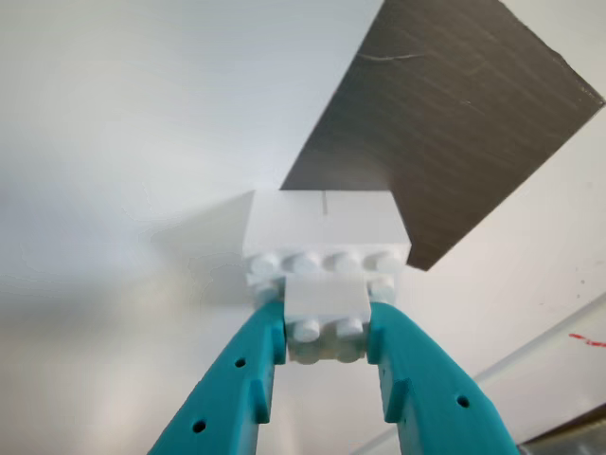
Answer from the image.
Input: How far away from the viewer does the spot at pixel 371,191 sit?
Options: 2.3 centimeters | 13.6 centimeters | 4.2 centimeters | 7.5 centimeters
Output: 7.5 centimeters
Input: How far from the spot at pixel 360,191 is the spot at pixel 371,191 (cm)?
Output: 0.3 centimeters
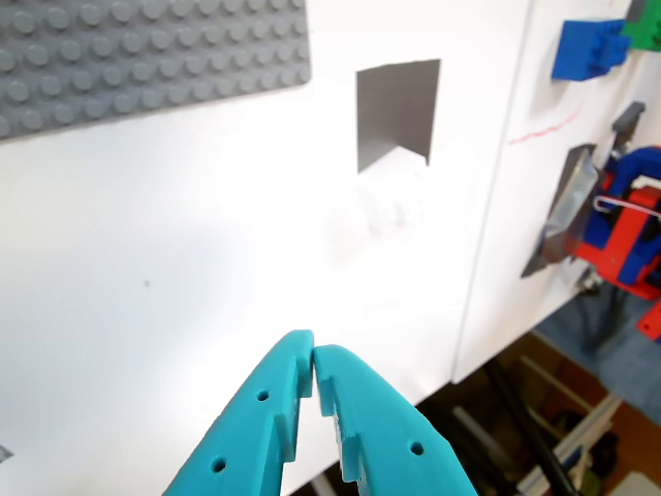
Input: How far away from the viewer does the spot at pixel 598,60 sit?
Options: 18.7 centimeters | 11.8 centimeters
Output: 18.7 centimeters
